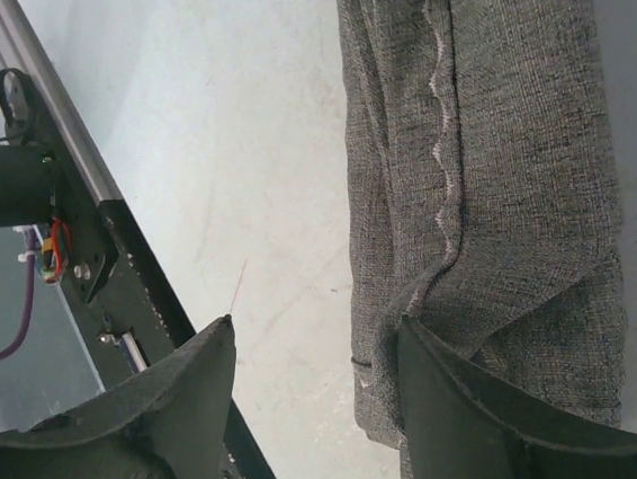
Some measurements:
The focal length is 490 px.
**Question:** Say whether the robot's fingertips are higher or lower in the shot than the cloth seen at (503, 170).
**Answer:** lower

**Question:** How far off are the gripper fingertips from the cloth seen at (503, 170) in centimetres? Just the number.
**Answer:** 7.4

